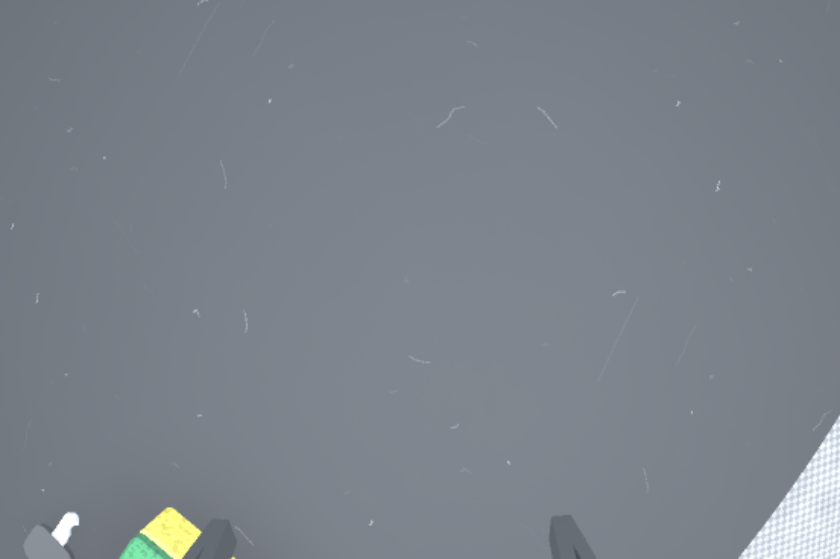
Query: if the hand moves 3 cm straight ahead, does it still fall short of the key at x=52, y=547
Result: yep
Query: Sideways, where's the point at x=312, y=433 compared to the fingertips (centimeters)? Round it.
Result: left 3 cm
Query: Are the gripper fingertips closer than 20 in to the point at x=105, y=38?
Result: yep
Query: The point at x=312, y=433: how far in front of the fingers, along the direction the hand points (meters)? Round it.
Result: 0.08 m
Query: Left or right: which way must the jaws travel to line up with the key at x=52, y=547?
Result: left
